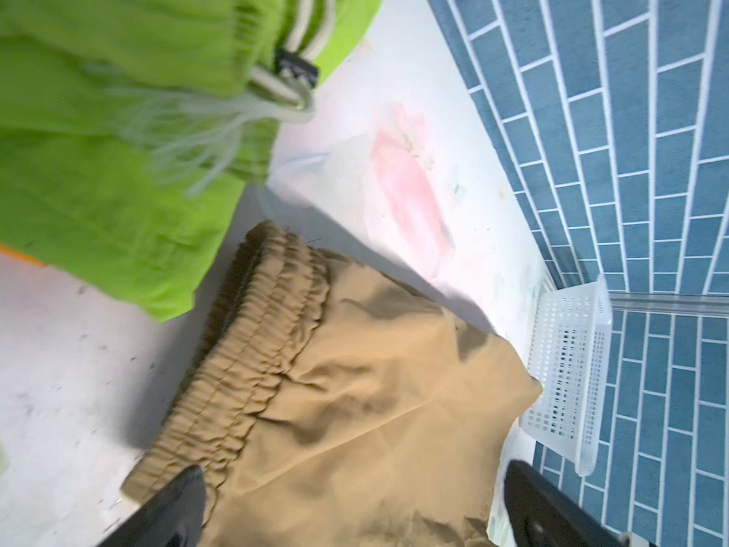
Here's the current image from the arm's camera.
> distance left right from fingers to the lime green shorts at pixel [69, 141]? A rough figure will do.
left by 0.09m
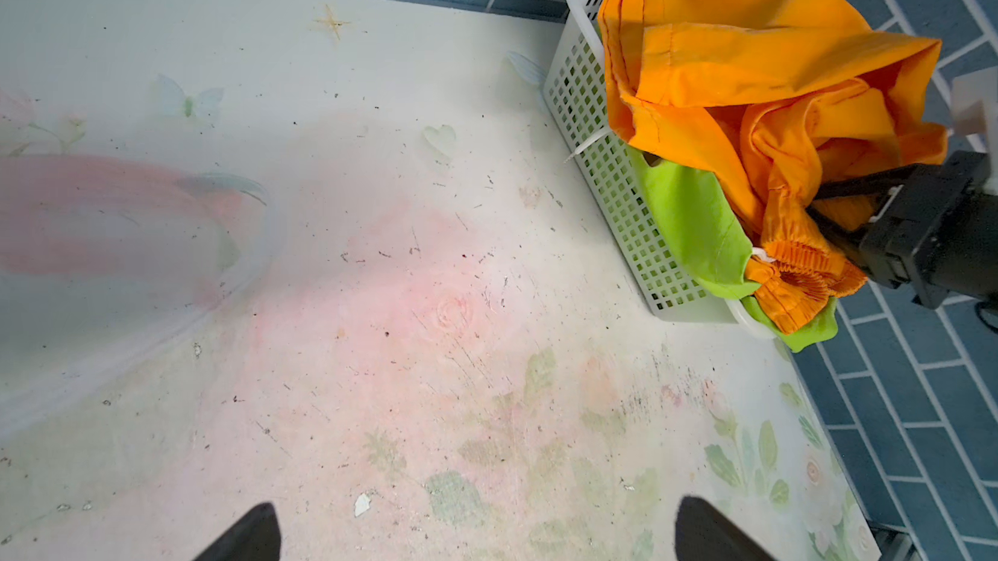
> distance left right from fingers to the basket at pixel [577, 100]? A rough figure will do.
right by 0.11m
